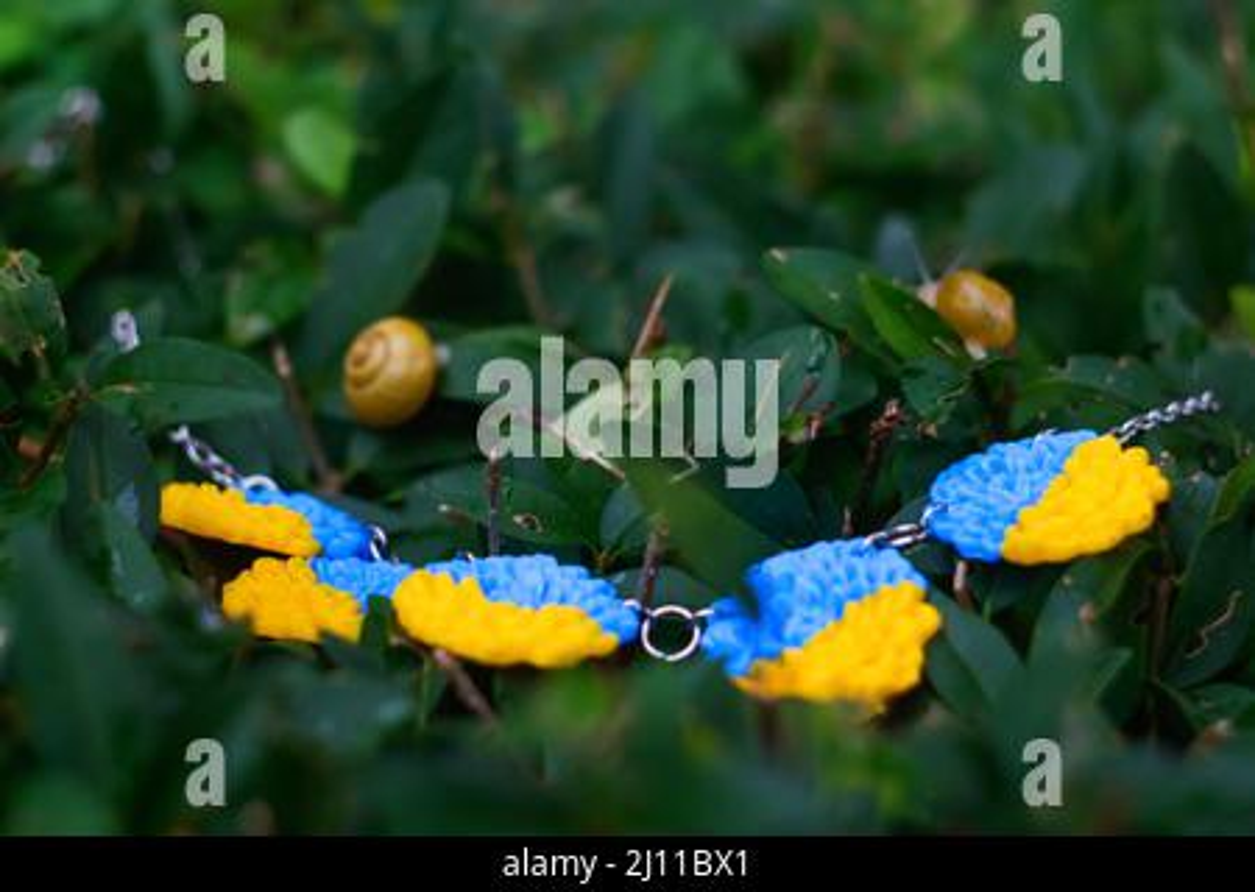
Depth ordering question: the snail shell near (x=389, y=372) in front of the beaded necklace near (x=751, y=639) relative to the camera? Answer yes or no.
no
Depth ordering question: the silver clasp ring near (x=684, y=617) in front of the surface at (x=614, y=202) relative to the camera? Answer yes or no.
yes
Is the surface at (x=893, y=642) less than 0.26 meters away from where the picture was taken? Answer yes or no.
no
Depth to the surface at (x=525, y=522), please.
roughly 41.6 centimeters
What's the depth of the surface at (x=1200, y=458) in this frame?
roughly 42.8 centimeters
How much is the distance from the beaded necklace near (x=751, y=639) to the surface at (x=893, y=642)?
roughly 2.2 centimeters
